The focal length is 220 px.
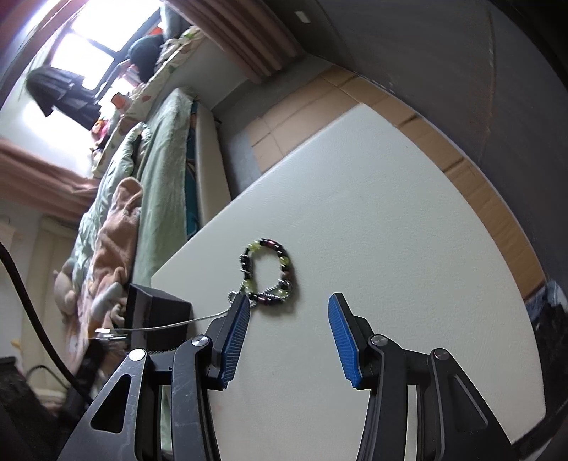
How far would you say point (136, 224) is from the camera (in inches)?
18.03

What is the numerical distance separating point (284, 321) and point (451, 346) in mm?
137

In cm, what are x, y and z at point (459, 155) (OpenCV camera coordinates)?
(53.7, -27.7, 48.0)

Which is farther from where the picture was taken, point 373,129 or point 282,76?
point 282,76

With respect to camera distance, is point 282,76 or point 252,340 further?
point 282,76

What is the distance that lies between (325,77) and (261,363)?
1.271 metres

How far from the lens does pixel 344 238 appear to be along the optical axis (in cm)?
17.3

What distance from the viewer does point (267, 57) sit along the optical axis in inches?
39.90

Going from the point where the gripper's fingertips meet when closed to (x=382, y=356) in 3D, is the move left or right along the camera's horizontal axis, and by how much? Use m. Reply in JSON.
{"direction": "right", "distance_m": 0.032}

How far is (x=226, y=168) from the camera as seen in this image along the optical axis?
1.110 m

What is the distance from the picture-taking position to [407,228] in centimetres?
14.4

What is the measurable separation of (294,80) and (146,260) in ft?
4.165

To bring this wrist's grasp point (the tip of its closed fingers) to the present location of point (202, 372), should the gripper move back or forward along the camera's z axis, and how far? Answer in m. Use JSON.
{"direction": "back", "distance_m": 0.063}

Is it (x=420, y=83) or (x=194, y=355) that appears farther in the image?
(x=420, y=83)

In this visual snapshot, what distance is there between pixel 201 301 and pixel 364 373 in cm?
23.2

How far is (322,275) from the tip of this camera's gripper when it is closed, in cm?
5.4

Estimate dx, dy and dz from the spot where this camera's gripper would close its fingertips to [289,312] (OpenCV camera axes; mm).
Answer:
(1, 22, 53)

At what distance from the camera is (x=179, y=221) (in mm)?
507

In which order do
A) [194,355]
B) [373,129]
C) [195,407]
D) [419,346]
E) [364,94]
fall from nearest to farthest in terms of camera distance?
1. [195,407]
2. [194,355]
3. [419,346]
4. [373,129]
5. [364,94]

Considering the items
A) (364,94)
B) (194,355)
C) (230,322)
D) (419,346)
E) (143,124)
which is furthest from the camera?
(143,124)

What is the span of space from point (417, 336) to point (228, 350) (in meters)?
0.121

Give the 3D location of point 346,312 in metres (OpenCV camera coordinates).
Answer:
(0.026, 0.030, 0.092)

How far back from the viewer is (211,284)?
9.79 inches

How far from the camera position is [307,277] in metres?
0.182

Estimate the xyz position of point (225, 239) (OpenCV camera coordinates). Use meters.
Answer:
(-0.075, -0.005, 0.256)

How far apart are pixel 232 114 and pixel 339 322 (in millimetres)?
1588

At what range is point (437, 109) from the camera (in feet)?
1.528
